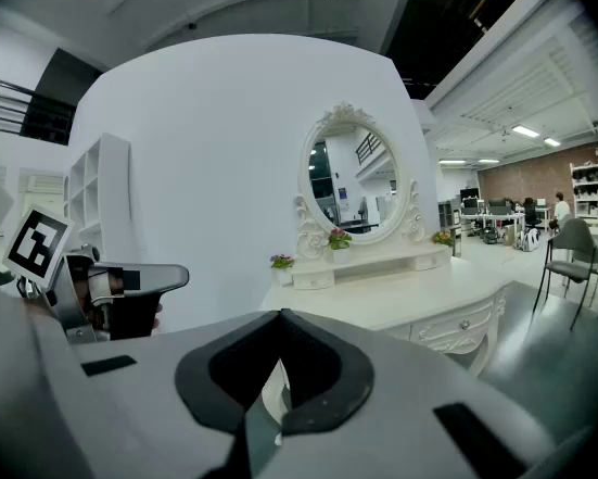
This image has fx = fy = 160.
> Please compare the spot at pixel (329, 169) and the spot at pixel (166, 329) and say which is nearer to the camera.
spot at pixel (329, 169)
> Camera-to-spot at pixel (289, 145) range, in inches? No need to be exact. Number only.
29
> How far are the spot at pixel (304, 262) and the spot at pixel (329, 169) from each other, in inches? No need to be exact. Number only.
18
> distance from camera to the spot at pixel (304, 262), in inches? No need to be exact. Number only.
30
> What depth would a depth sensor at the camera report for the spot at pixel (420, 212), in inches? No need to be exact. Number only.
29
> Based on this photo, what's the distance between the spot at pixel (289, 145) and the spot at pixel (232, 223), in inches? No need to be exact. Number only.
19
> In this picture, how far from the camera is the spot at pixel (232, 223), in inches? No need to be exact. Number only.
31
